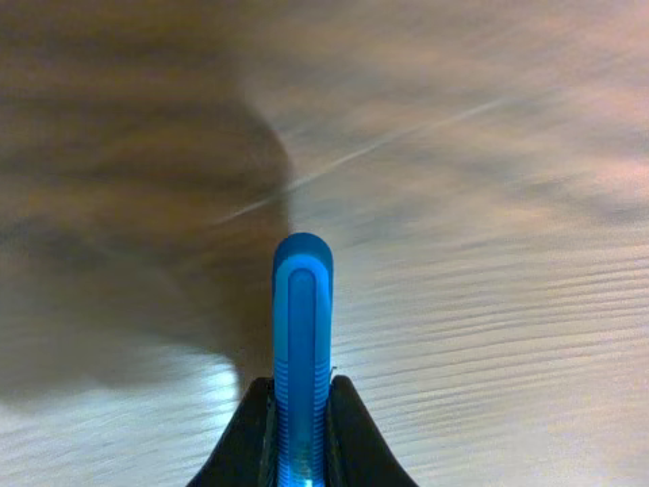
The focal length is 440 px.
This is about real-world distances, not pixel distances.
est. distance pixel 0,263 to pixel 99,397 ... 36 millimeters
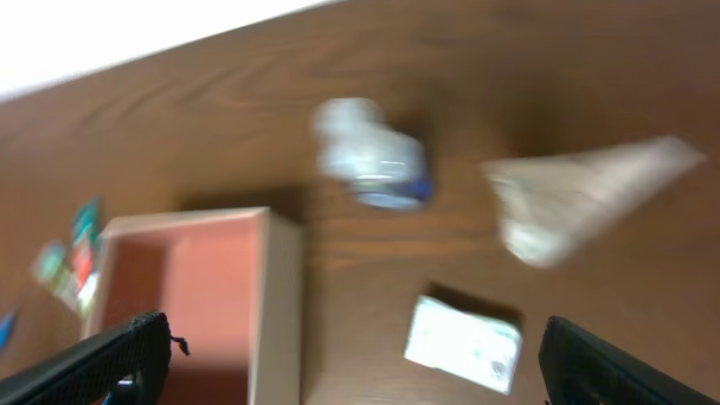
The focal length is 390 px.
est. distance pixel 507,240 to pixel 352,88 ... 249 millimeters
